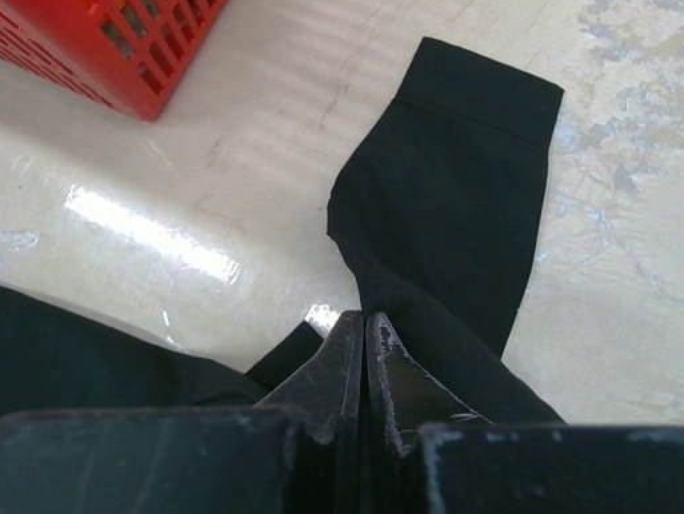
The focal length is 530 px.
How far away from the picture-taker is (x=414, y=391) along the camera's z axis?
0.088 metres

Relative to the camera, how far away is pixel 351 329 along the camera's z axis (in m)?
0.127

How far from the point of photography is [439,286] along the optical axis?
333mm

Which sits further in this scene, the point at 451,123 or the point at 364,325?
the point at 451,123

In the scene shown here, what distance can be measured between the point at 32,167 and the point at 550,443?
16.27 inches

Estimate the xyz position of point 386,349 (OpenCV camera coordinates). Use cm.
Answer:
(0.9, 2.0, 11.2)

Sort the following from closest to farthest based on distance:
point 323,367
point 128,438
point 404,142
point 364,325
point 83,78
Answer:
point 128,438, point 323,367, point 364,325, point 83,78, point 404,142

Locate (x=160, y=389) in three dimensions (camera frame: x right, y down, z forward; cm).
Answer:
(-11.2, 8.2, 32.9)

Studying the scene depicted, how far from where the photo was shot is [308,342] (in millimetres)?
329

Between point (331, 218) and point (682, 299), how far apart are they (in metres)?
0.235

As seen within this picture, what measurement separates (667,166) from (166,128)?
0.348 meters

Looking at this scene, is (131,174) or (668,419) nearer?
(668,419)

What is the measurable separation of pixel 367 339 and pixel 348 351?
0.012 meters

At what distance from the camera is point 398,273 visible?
13.06 inches

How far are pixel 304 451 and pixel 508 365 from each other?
30.8 centimetres

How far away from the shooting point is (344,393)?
3.47 inches

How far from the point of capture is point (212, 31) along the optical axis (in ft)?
1.268

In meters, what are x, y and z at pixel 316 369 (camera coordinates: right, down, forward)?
(-0.005, 0.021, 0.100)

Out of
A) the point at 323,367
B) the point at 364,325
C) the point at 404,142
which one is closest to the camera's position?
the point at 323,367

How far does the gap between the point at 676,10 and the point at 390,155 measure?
243 millimetres

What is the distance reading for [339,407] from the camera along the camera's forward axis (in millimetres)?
81

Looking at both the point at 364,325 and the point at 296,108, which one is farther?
the point at 296,108

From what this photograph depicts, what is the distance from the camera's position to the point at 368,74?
0.373 m
